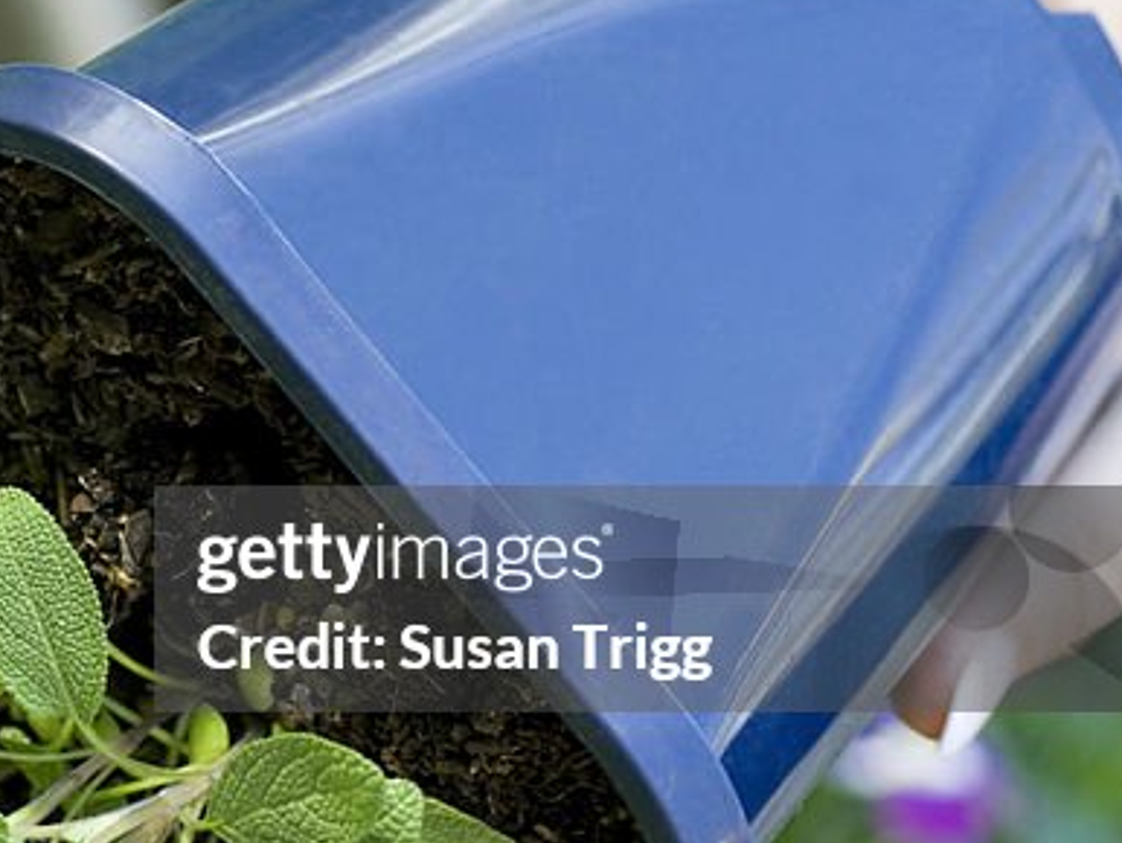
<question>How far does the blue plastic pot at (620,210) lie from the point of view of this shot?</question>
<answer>52.4 cm</answer>
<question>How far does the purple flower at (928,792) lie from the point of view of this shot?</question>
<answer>88.9 cm</answer>
